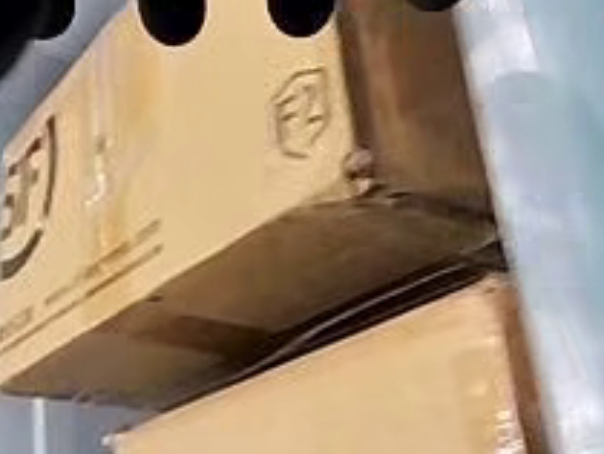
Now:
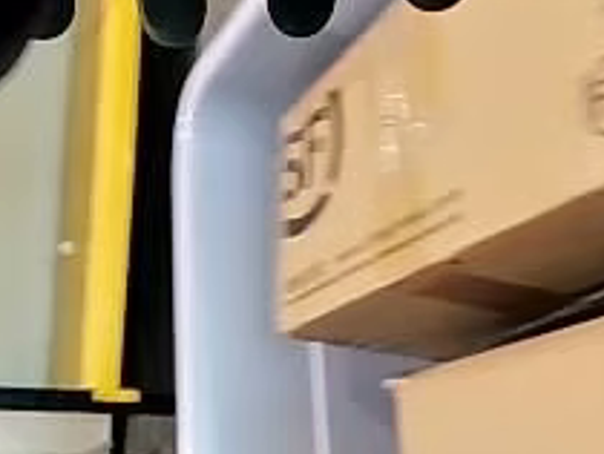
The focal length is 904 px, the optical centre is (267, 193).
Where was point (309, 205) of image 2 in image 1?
[22, 243]
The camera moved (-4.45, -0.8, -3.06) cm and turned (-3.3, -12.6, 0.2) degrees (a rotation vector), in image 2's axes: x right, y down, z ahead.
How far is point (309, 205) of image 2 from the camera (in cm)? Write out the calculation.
In image 1: (22, 243)
Lens distortion: small
Without the rotation = (22, 243) rotated by (3.3, 12.6, -0.2) degrees = (227, 190)
Shift in x = 227 - 309 = -82 px
Pixels from centre = 227 - 267 = -40 px
Depth = (focal length * move right - pixels from centre * move ahead) / shift = (904 * (-4.45) - (-40) * (-3.06)) / (-82) = (-4022.8 - 122.4) / (-82) = -4145.2 / (-82) = 50.6 cm
